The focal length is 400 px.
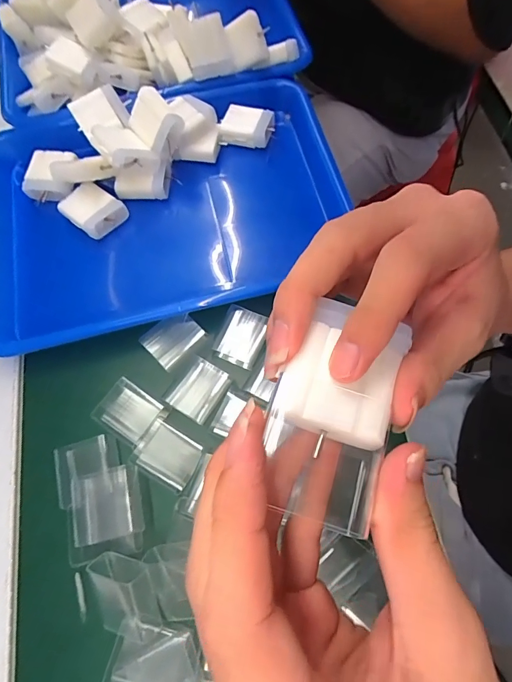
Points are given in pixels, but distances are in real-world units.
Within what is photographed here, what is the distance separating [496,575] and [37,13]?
0.779m

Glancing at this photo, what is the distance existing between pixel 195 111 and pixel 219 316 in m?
0.220

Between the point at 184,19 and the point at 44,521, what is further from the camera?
the point at 184,19

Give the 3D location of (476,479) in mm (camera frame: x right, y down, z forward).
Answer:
(238, 149, 406)

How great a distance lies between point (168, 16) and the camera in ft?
1.404

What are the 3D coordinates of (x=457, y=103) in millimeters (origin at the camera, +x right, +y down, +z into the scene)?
(356, -413, 690)

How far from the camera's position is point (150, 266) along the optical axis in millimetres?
392

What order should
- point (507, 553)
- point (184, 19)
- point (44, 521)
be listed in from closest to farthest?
point (44, 521) → point (507, 553) → point (184, 19)

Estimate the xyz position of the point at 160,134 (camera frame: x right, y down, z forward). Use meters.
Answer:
(-0.084, -0.189, 0.387)

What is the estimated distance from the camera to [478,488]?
1.325ft

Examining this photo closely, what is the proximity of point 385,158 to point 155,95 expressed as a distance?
0.431 meters

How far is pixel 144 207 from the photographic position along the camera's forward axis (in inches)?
16.20

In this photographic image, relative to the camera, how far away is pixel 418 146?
0.679m

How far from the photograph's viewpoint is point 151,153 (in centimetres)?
39.1

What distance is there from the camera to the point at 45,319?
380 mm

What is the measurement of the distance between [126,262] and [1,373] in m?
0.142

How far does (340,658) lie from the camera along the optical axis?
0.129 metres

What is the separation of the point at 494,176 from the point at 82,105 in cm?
123.0

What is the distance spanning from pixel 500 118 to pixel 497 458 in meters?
1.262

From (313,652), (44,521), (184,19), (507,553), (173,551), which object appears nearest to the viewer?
(313,652)

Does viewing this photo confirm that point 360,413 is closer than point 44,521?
Yes

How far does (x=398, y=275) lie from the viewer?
0.424ft

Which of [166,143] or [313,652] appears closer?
[313,652]
